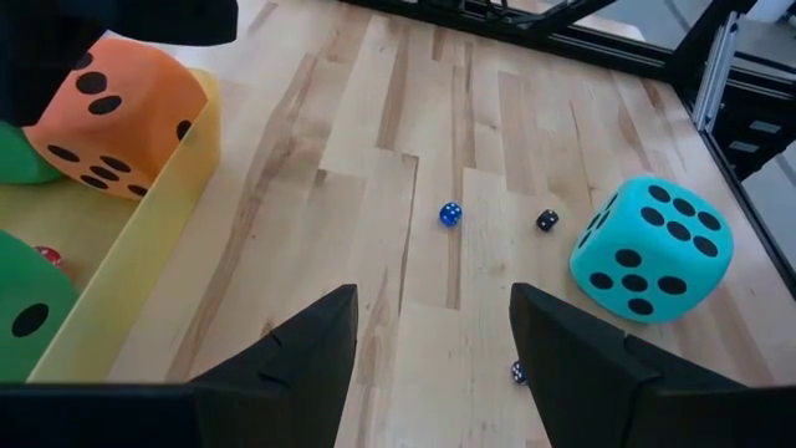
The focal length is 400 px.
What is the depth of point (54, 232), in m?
0.273
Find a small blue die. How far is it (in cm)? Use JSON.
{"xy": [452, 210], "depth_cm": 33.8}
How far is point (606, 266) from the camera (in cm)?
29.6
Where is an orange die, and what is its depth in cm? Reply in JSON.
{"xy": [108, 131], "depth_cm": 23.0}
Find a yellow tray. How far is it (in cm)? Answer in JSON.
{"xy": [117, 243], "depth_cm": 20.7}
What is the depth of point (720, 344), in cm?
32.1
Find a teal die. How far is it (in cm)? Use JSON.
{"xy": [651, 256], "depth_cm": 27.1}
